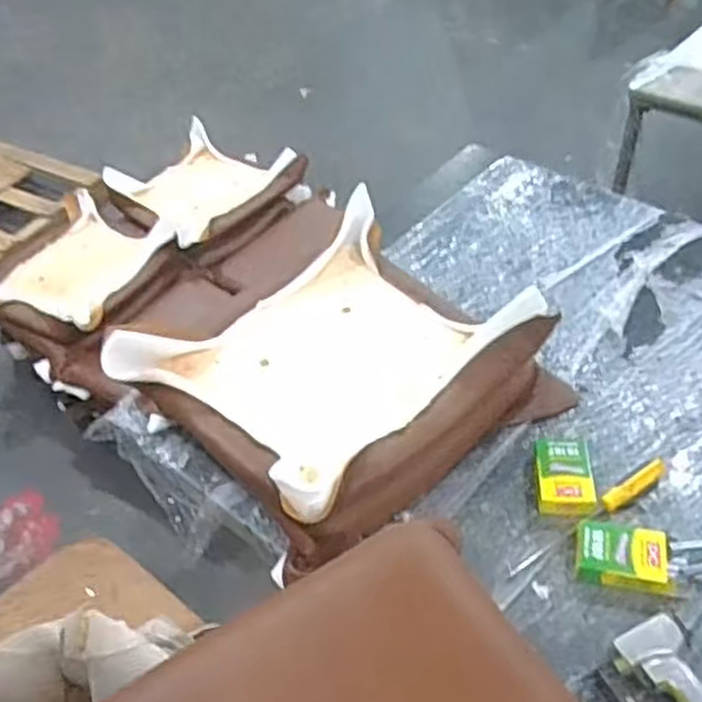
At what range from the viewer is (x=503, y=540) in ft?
3.481

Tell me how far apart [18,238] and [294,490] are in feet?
7.131

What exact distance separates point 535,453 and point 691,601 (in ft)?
0.913

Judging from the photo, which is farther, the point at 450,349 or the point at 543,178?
the point at 543,178

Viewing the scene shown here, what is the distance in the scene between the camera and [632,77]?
2.276 metres

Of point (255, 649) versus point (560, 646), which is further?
point (560, 646)

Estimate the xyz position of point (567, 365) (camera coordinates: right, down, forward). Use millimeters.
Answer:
(364, 25, 1287)

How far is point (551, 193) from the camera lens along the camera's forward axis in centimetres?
164.0

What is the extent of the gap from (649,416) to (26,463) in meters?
1.673

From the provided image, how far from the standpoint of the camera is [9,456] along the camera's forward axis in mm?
2141

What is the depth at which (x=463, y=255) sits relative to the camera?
4.917 feet

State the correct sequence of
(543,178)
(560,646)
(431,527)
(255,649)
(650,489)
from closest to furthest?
(255,649)
(431,527)
(560,646)
(650,489)
(543,178)

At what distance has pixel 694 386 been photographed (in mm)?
1238

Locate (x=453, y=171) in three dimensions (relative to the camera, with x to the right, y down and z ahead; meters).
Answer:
(0.241, -0.421, 1.799)

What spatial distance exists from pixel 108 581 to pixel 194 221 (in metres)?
1.647

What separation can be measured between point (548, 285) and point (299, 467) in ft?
2.096

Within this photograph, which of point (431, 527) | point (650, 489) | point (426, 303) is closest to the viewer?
point (431, 527)

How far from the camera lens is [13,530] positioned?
2.017 metres

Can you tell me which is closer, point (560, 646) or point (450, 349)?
point (560, 646)

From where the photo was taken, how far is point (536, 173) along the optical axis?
1695mm

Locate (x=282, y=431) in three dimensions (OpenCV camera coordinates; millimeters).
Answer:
(-98, 116, 1088)

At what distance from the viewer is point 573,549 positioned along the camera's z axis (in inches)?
41.34

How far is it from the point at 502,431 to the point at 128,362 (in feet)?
1.919
